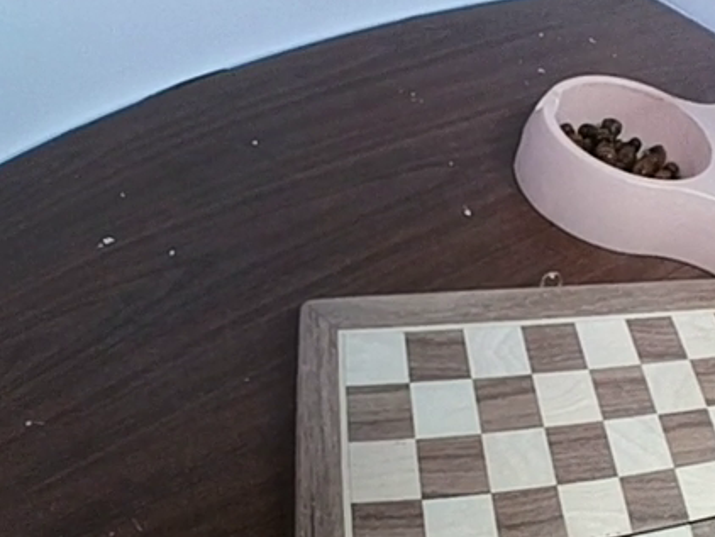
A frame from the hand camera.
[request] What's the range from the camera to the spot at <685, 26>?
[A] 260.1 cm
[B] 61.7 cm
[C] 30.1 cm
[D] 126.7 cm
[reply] [B]
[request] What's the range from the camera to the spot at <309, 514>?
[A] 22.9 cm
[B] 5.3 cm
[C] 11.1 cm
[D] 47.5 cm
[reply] [A]
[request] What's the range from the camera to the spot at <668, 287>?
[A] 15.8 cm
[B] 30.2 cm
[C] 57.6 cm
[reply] [B]
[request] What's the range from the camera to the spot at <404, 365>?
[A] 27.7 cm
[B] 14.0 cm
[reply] [A]
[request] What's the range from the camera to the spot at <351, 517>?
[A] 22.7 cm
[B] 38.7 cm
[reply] [A]
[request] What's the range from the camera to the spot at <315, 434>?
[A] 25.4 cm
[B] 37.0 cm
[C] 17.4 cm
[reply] [A]
